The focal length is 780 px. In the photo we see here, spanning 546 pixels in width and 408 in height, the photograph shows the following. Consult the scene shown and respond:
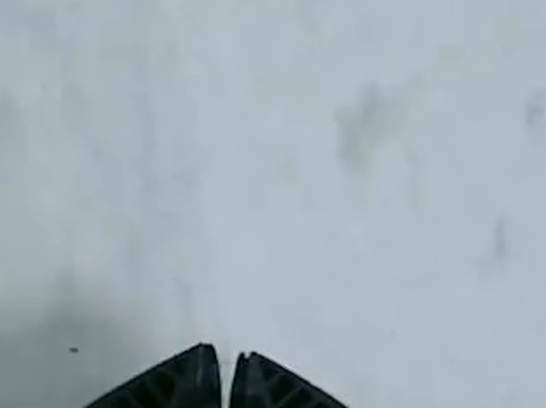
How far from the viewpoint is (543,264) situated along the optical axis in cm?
20.8

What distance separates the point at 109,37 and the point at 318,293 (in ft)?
0.241

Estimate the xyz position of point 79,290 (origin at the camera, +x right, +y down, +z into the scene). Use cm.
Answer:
(-4.0, 1.8, 15.9)

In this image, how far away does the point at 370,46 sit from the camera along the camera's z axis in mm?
197

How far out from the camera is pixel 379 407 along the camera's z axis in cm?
18.3

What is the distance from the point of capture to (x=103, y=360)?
6.24 inches

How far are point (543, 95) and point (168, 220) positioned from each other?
11.1 centimetres

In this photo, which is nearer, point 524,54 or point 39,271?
point 39,271

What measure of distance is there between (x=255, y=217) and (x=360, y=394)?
48 millimetres

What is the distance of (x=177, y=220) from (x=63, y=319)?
0.032 meters

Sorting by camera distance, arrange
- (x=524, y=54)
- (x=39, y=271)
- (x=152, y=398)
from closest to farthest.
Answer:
(x=152, y=398) → (x=39, y=271) → (x=524, y=54)

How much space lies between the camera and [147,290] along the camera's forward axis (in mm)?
165

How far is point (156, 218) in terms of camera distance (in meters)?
0.168

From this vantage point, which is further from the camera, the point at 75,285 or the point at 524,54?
the point at 524,54

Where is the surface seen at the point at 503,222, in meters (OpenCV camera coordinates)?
(0.060, 0.005, 0.205)

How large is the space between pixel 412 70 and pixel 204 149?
60 mm

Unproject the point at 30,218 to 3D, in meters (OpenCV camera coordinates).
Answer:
(-0.049, 0.003, 0.158)

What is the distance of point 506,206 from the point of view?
20.6 centimetres

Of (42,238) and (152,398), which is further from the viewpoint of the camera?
(42,238)

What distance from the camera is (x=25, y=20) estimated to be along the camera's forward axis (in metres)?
0.165

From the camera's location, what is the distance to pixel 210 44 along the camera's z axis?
0.180 metres

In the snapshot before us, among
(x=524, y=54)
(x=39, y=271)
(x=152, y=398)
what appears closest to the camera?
(x=152, y=398)

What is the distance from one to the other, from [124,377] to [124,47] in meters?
0.071
